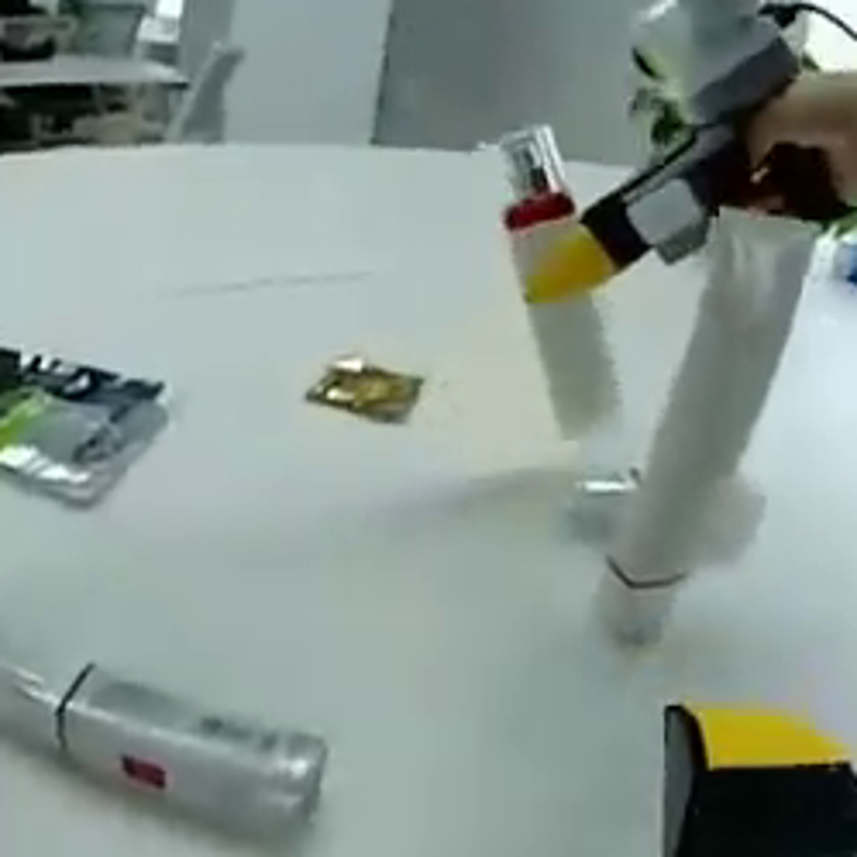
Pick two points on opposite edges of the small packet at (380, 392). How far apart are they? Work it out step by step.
True size ≈ 6.0 cm
Edges: (324, 375), (413, 402)
Size in pixels = sqrt((413 - 324)^2 + (402 - 375)^2) = 93 px
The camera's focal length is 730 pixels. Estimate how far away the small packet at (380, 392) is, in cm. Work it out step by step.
Depth = focal length * true size / size in pixels = 730 * 6.0 / 93 = 47.1 cm
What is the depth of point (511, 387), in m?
0.500
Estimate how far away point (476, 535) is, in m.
0.353
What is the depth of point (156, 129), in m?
3.080
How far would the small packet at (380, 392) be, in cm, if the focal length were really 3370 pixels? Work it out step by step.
Depth = focal length * true size / size in pixels = 3370 * 6.0 / 93 = 217.4 cm
